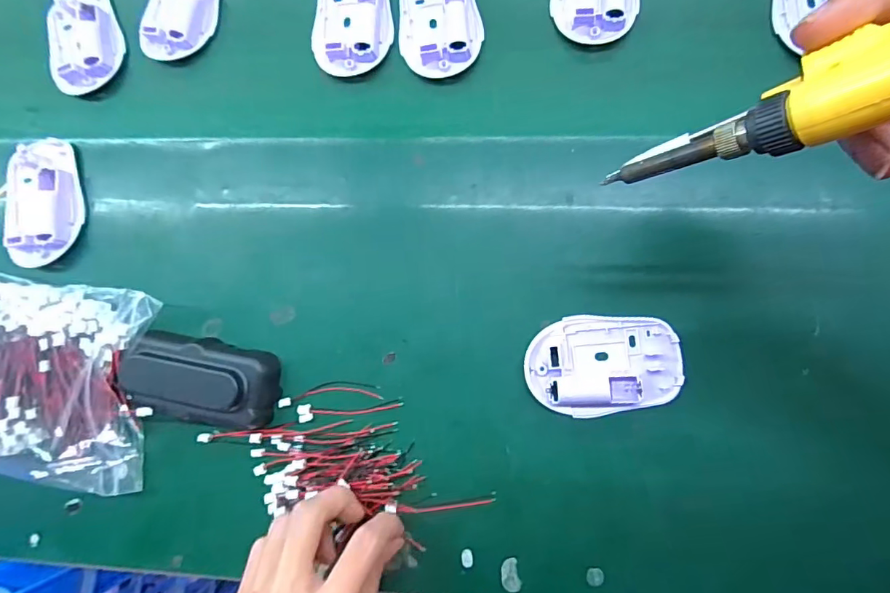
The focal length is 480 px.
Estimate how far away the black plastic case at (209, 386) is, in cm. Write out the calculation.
Opposite edges: (119, 365), (281, 394)
True size ~ 11.0 cm
Apparent size = sqrt((281 - 119)**2 + (394 - 365)**2) = 165 px
Depth = focal length * true size / apparent size = 480 * 11.0 / 165 = 32.0 cm
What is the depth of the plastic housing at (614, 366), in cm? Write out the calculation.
Opposite edges: (523, 366), (683, 366)
True size ~ 10.2 cm
Apparent size = 683 - 523 = 160 px
Depth = focal length * true size / apparent size = 480 * 10.2 / 160 = 30.6 cm
